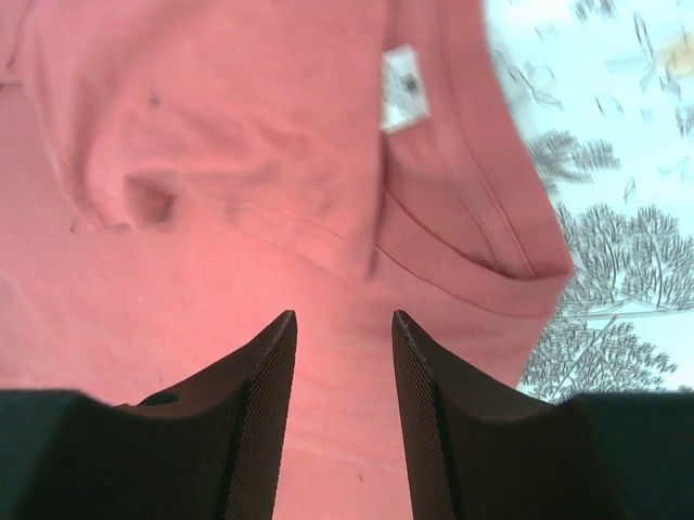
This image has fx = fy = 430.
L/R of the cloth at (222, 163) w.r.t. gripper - left
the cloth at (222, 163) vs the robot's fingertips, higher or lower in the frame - higher
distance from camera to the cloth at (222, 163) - 19.2 cm
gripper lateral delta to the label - 2.3 cm to the right
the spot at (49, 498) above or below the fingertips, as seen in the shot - below
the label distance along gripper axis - 6.9 cm
